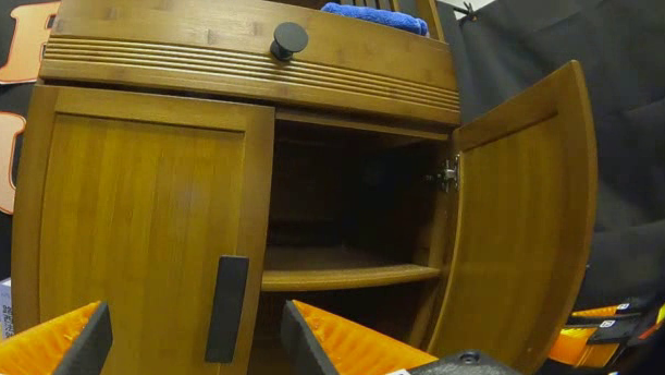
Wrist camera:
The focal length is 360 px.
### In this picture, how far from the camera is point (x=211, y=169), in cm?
It's about 34.0 cm away.

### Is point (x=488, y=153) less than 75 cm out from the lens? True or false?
true

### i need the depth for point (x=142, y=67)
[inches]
That's 12.0 in.

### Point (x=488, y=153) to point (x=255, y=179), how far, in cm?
My estimate is 28.6 cm.

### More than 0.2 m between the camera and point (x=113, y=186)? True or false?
true

